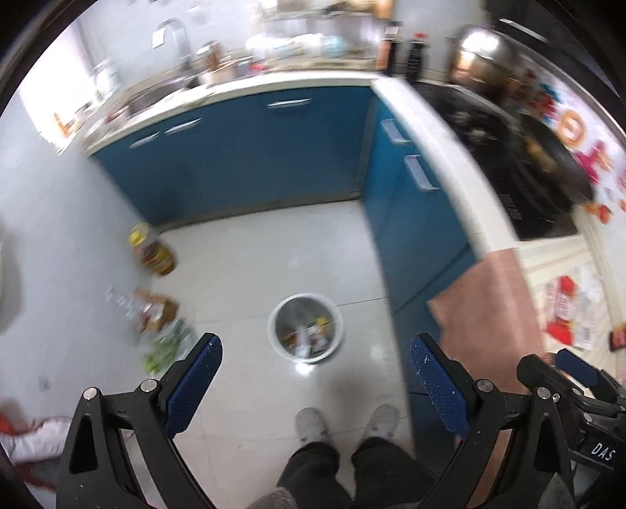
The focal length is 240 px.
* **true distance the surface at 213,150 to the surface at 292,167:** 384 mm
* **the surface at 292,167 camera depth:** 1066 mm
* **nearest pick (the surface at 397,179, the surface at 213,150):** the surface at 397,179
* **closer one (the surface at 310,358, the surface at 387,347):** the surface at 310,358
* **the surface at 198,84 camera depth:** 782 mm
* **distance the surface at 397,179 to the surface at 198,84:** 990 mm
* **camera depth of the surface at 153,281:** 1167 mm
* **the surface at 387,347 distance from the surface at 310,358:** 444 mm
